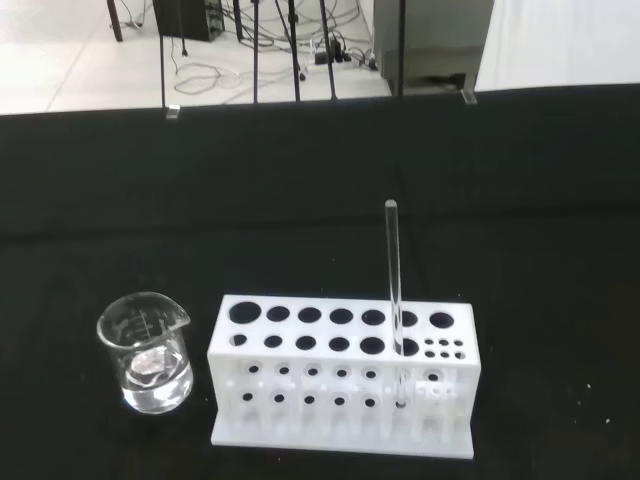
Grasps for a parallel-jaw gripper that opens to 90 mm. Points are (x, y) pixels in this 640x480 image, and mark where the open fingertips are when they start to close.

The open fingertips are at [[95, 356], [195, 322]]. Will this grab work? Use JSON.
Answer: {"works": true}

